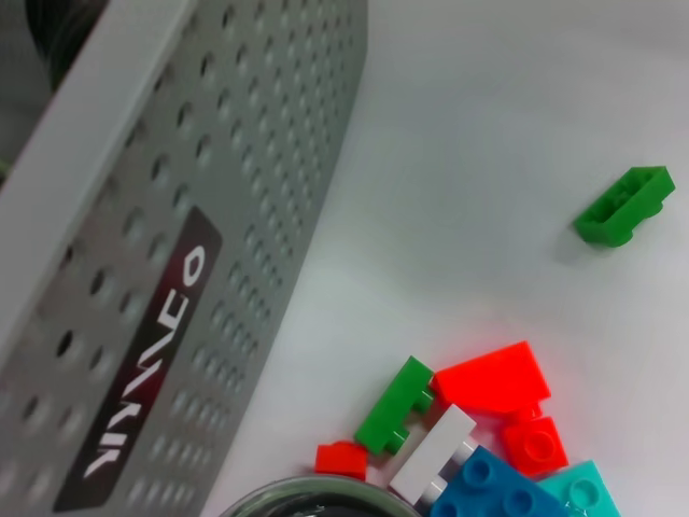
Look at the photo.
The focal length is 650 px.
Distance of the point at (99,432) from the lens, in centimetres? Roughly is fine.
12
Who is nearer to the camera, the point at (162,364) or the point at (590,501)?
point at (162,364)
Which is the more distant of the point at (356,446) and the point at (137,51)?
point at (356,446)
